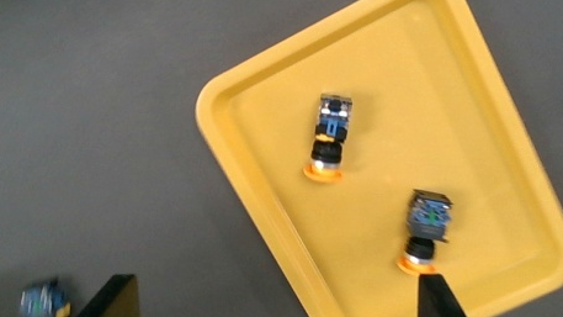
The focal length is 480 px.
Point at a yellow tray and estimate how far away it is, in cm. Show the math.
Position in the image: (435, 126)
Edges: (265, 239), (518, 113)
Span in pixels = sqrt((518 - 265)^2 + (239 - 113)^2) = 283 px
True span: about 26.8 cm
Distance = focal length * true span / span in pixels = 480 * 26.8 / 283 = 45.5 cm
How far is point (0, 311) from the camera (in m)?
0.536
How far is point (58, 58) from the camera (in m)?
0.474
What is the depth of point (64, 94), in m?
0.481
